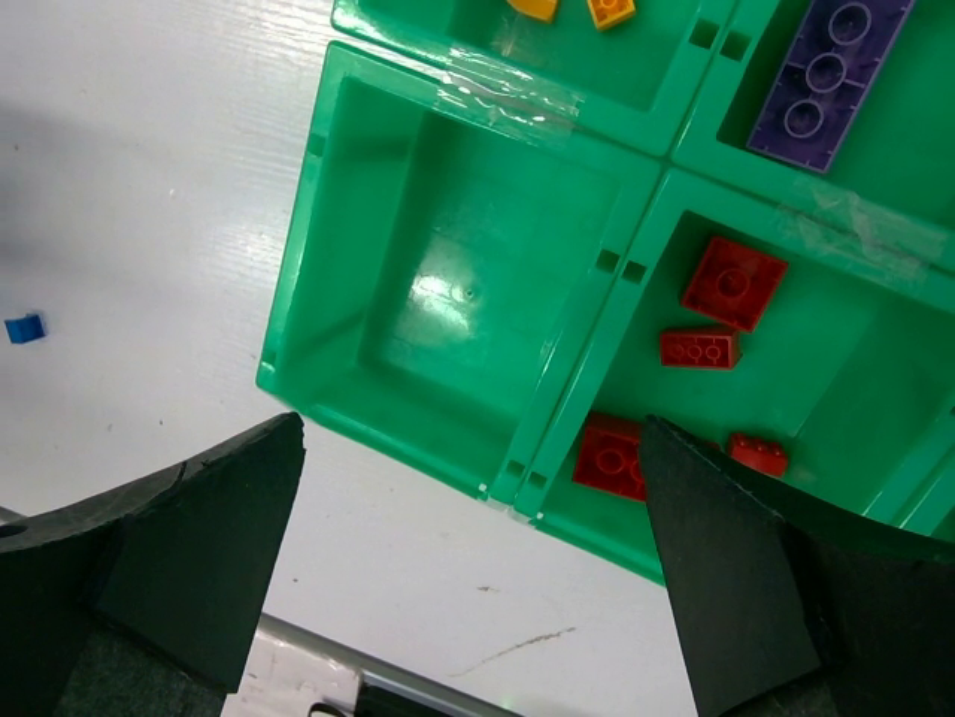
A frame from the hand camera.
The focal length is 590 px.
Compare the tiny blue plastic lego brick at pixel [24, 329] and the purple brick at pixel [843, 41]: which one is farther from the gripper's fingertips?
Answer: tiny blue plastic lego brick
relative to the tiny blue plastic lego brick at pixel [24, 329], is the red plastic lego brick at pixel [737, 277] left or right in the picture?
Answer: right
On screen, is the red plastic lego brick at pixel [737, 277] positioned down or up compared with the purple brick at pixel [843, 41]?
Answer: down
